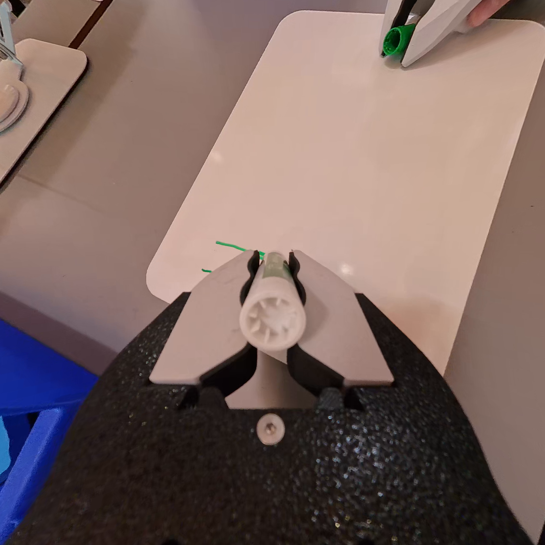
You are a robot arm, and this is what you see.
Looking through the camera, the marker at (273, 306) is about 65 mm away.
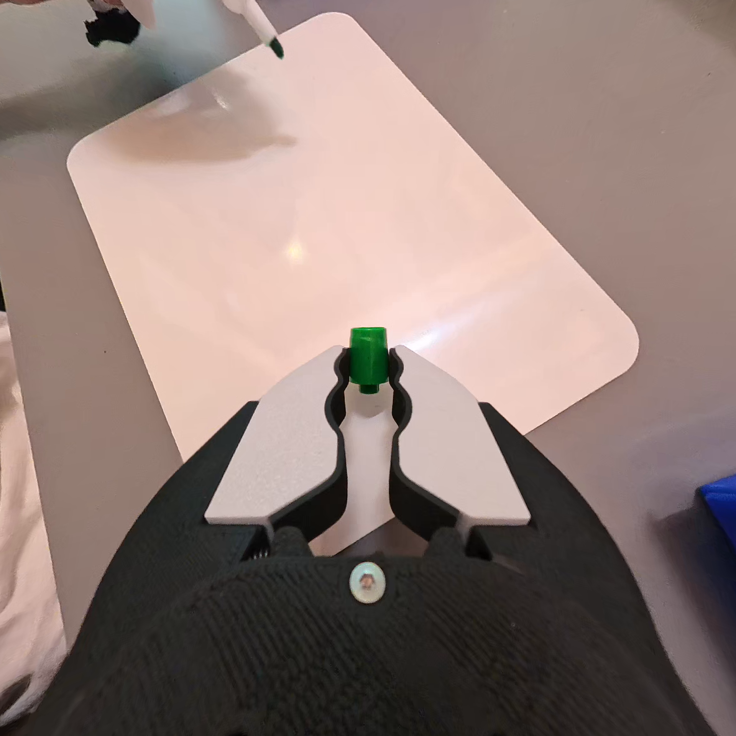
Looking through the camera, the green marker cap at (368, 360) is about 126 mm away.
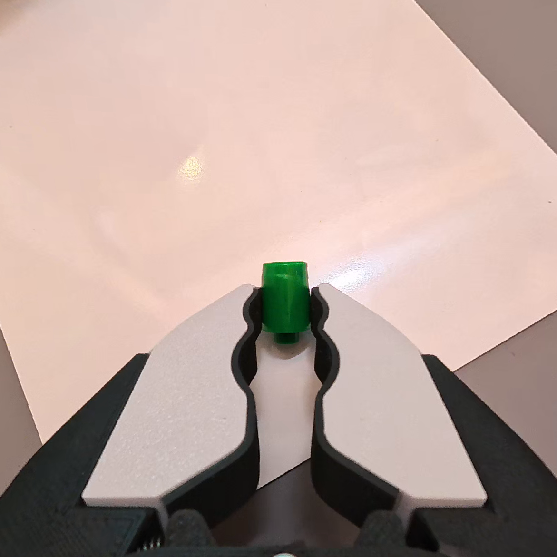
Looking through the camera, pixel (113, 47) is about 202 mm away.
